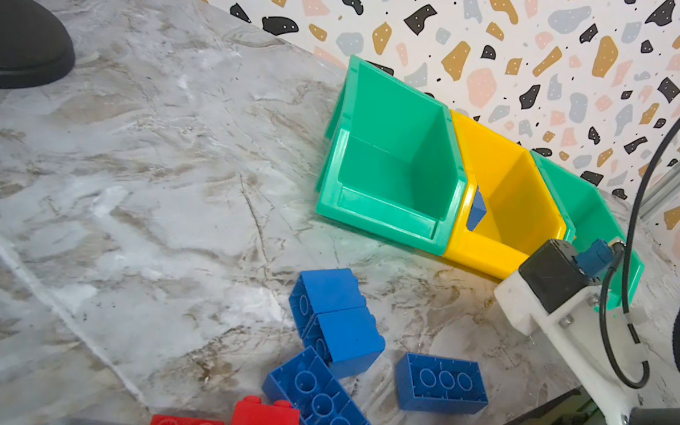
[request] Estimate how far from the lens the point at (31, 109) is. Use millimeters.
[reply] 311 millimeters
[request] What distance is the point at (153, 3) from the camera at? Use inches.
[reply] 18.8 inches
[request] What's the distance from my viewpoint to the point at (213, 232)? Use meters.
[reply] 0.291 meters
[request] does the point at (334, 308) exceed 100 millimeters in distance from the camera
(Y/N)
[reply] Y
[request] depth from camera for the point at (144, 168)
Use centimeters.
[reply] 31.0 centimeters
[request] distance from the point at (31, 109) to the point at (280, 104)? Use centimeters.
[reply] 20.0 centimeters
